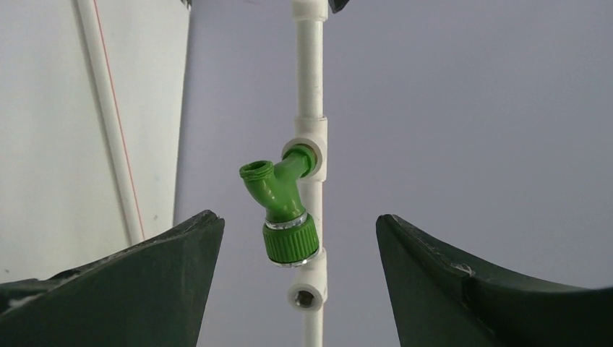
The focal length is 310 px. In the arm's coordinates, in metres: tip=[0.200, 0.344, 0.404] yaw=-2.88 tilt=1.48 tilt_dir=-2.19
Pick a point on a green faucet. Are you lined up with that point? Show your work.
Green faucet: pixel (290, 233)
Spot straight below the gripper: left of the picture
Error right in the picture ≈ 0.048 m
Error up in the picture ≈ -0.032 m
Picture right, in the arm's axes = (cos(yaw), sin(yaw)) = (cos(-2.88), sin(-2.88)) = (-0.966, -0.259)
Picture up, in the arm's axes = (-sin(yaw), cos(yaw)) = (0.259, -0.966)
Move = error right × picture right + error up × picture up = 0.048 × (-0.966, -0.259) + (-0.032) × (0.259, -0.966) = (-0.055, 0.018) m
Target = tip + move = (0.200, 0.344) + (-0.055, 0.018) = (0.145, 0.362) m
Distance to move = √((-0.055)² + 0.018²) = 0.058 m
Lined up (within 0.02 m)? 0.058 ≥ 0.02, so no
